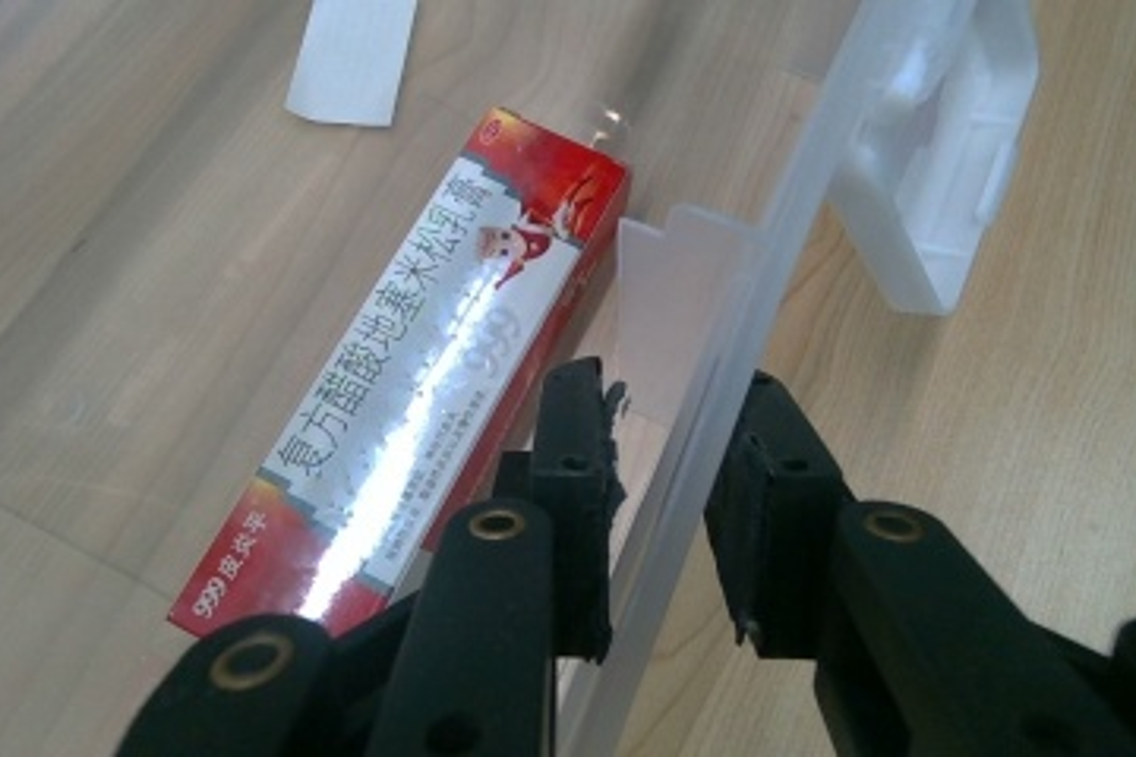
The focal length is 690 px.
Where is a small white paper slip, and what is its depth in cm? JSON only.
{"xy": [358, 39], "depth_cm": 21.9}
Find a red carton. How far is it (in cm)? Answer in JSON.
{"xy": [389, 443], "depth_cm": 15.6}
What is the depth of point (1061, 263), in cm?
19.6
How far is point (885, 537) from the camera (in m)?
0.07
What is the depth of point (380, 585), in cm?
14.8
